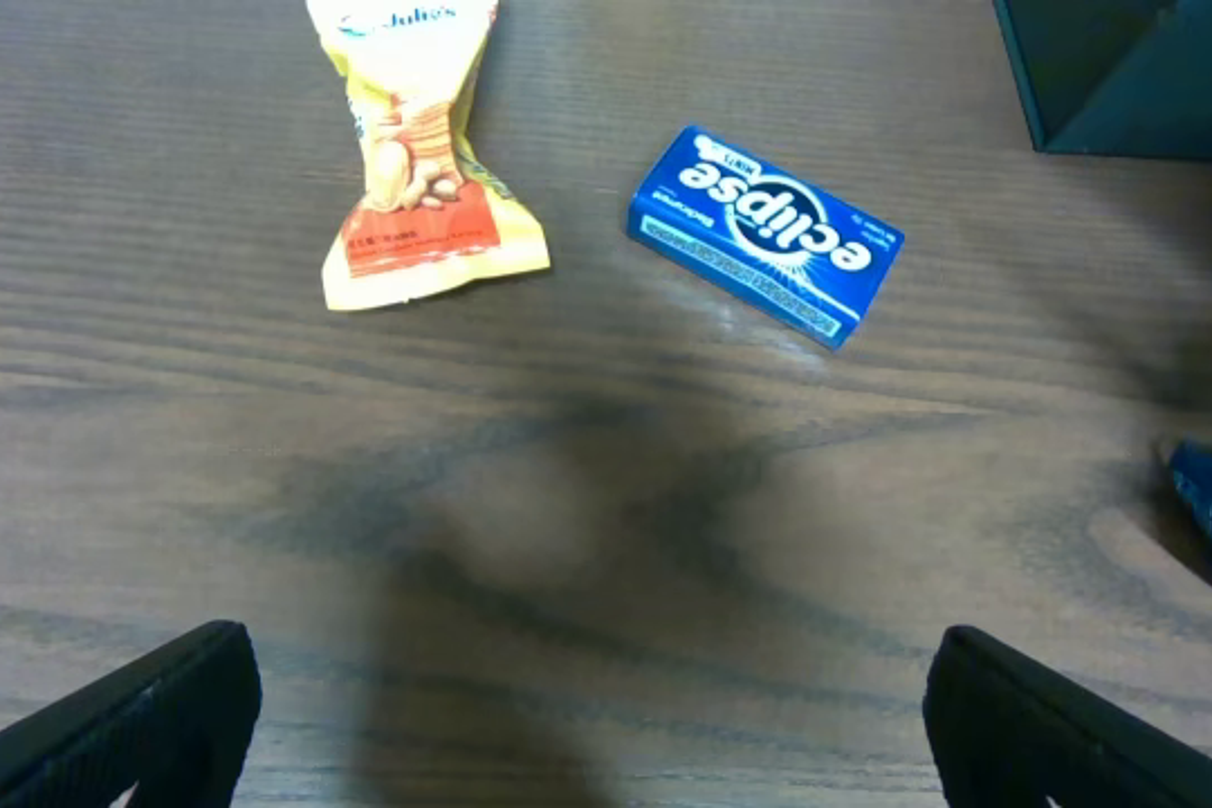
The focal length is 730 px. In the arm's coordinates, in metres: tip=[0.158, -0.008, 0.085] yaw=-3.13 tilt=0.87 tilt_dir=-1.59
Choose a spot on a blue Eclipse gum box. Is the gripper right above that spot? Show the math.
Blue Eclipse gum box: pixel (739, 221)
Spot straight below the gripper: (564, 691)
Gap right in the image ~ 0.048 m
Gap up in the image ~ 0.129 m
Image right, in the arm's axes = (cos(yaw), sin(yaw)) = (cos(-3.13), sin(-3.13)) = (-1.000, -0.012)
Image up, in the arm's axes = (-sin(yaw), cos(yaw)) = (0.012, -1.000)
Move = gap right * image right + gap up * image up = 0.048 * (-1.000, -0.012) + 0.129 * (0.012, -1.000) = (-0.046, -0.130) m
Target = tip + move = (0.158, -0.008) + (-0.046, -0.130) = (0.112, -0.138) m
Length of the move = sqrt((-0.046)**2 + (-0.130)**2) = 0.138 m
Lined up (within 0.02 m)? 0.138 >= 0.02, so no
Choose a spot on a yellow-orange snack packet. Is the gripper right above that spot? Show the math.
Yellow-orange snack packet: pixel (438, 227)
Spot straight below the gripper: (564, 691)
Gap right in the image ~ -0.040 m
Gap up in the image ~ 0.123 m
Image right, in the arm's axes = (cos(yaw), sin(yaw)) = (cos(-3.13), sin(-3.13)) = (-1.000, -0.012)
Image up, in the arm's axes = (-sin(yaw), cos(yaw)) = (0.012, -1.000)
Move = gap right * image right + gap up * image up = -0.040 * (-1.000, -0.012) + 0.123 * (0.012, -1.000) = (0.041, -0.123) m
Target = tip + move = (0.158, -0.008) + (0.041, -0.123) = (0.199, -0.131) m
Length of the move = sqrt(0.041**2 + (-0.123)**2) = 0.130 m
Lined up (within 0.02 m)? 0.130 >= 0.02, so no
